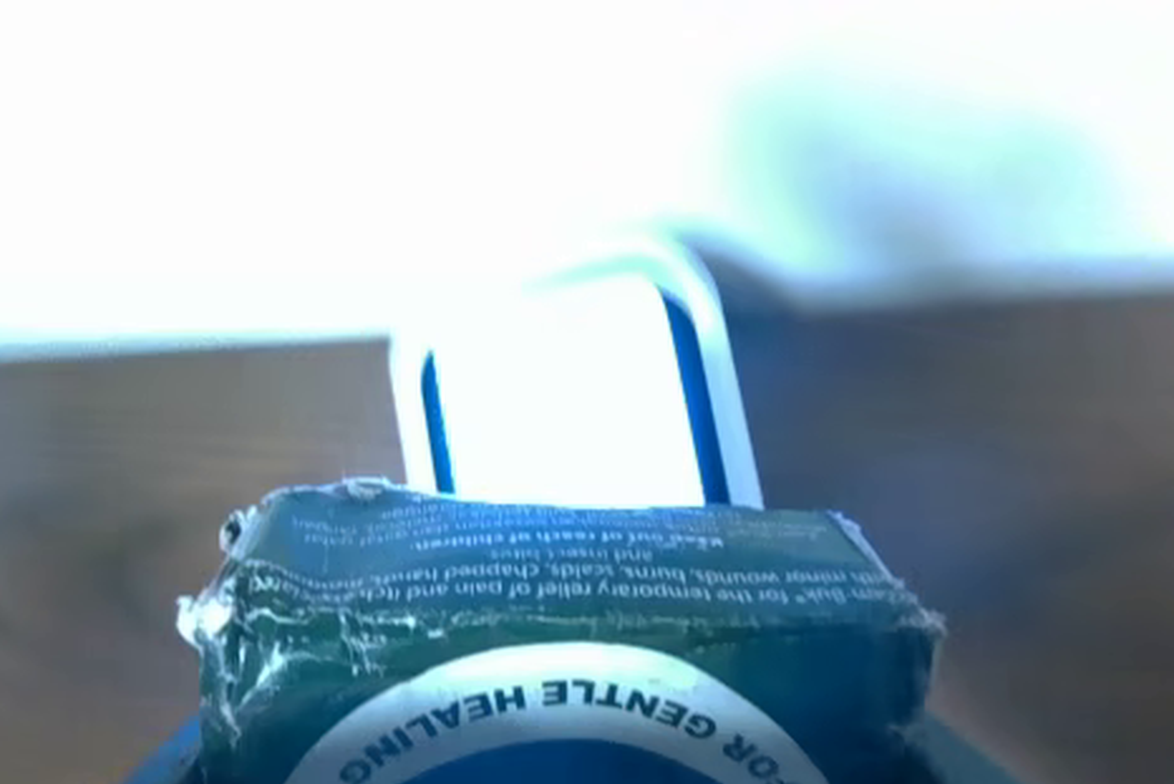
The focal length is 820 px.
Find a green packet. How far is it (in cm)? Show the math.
Location: (563, 707)
Edge pixels: (202, 694), (923, 694)
Span in the image = 923 - 202 = 721 px
Actual span ≈ 6.0 cm
Depth = focal length × actual span / span in the image = 820 × 6.0 / 721 = 6.8 cm
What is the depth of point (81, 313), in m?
0.346
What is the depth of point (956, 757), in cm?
6.8
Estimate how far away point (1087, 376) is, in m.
0.257
